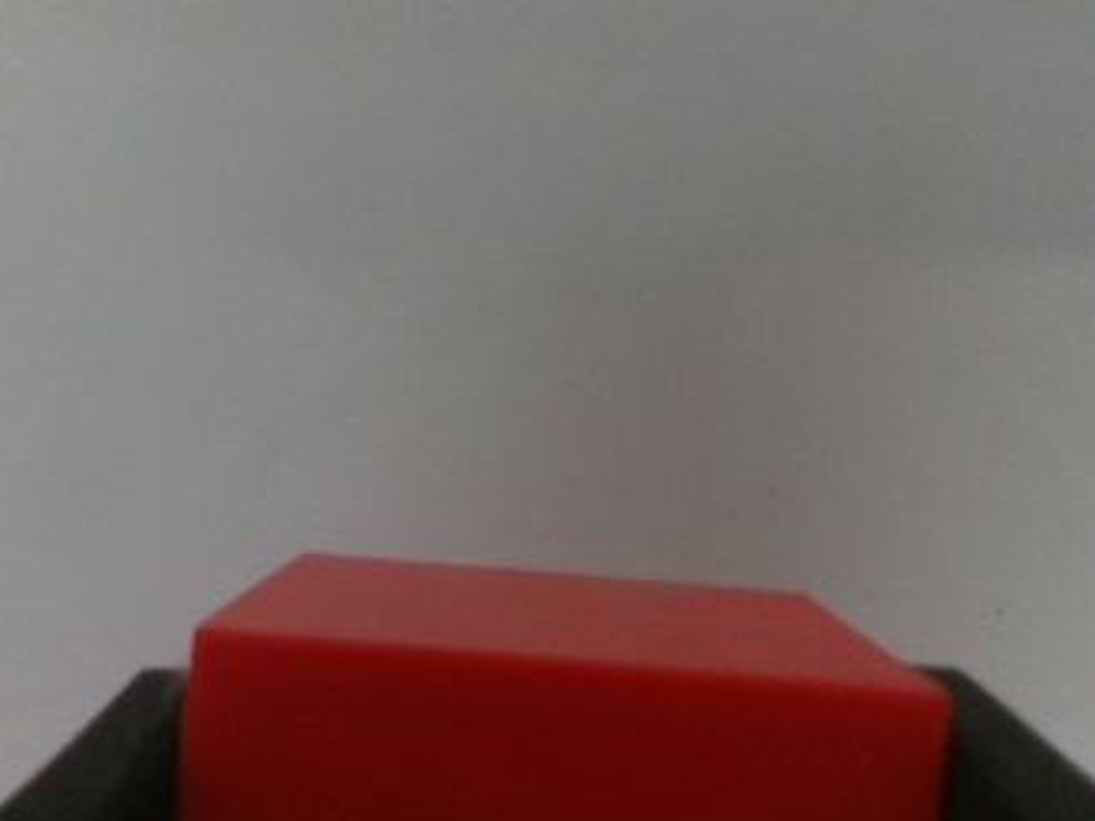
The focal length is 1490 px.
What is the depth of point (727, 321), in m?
0.185
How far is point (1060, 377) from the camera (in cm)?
18.3
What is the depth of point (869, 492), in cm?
18.1
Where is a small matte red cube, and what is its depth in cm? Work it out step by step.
Location: (565, 776)
Opposite edges: (183, 764), (941, 764)
Size in the image = 941 − 183 = 758 px
True size ≈ 5.2 cm
Depth = focal length × true size ÷ size in the image = 1490 × 5.2 ÷ 758 = 10.2 cm
